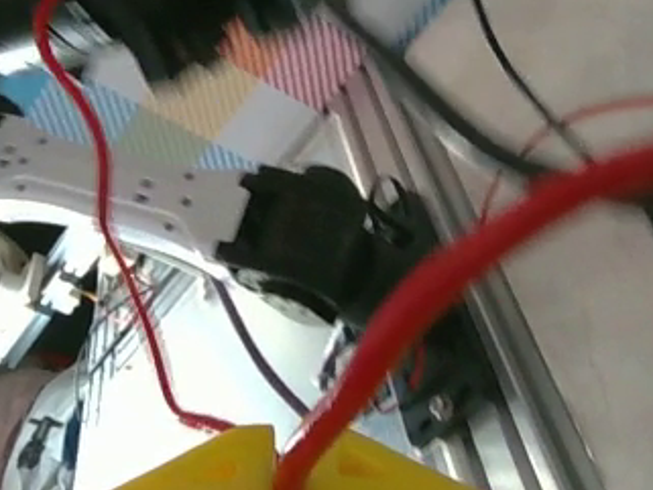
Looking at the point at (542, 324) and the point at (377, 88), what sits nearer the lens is the point at (542, 324).
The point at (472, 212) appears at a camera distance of 55.7 centimetres.
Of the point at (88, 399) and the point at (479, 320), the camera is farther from the point at (88, 399).
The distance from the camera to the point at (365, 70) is 77.3 centimetres.
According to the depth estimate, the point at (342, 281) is 47.4 centimetres from the camera.
